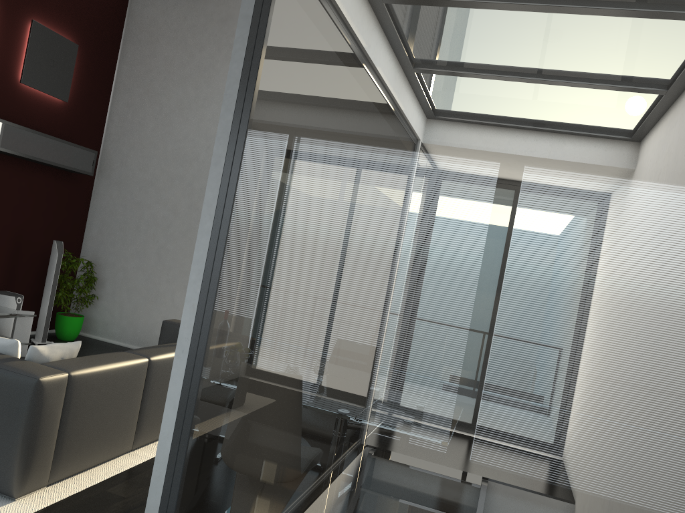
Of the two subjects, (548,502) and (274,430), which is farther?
(274,430)

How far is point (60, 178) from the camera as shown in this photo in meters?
7.03

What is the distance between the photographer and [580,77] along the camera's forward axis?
5.60 feet

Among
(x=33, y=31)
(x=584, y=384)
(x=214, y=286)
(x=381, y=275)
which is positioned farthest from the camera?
(x=33, y=31)

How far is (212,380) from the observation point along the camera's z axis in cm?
197

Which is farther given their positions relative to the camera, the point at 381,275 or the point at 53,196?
the point at 53,196

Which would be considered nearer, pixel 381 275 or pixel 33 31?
pixel 381 275

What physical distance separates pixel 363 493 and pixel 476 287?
718mm

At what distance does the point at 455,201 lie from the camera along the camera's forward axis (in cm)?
178

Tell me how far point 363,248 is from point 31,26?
597 centimetres

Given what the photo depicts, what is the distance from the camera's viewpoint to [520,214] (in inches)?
68.1

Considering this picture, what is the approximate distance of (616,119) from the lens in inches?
65.9

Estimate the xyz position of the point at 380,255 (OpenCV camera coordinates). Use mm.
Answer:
(117, -3, 1838)

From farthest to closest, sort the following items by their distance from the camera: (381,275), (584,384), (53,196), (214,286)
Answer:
1. (53,196)
2. (214,286)
3. (381,275)
4. (584,384)

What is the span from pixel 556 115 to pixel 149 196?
6.38m

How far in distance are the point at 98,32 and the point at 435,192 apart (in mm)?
6766

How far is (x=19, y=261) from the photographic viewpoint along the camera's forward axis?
6.66 m

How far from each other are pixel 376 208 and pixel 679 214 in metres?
0.84

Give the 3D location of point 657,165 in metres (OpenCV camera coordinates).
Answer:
(0.87, -0.25, 1.64)

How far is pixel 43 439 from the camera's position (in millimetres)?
3146

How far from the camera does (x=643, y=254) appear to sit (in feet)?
5.36

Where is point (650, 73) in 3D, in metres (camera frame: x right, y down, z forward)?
(0.86, -0.51, 1.66)

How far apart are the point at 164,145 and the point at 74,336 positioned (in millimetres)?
2546
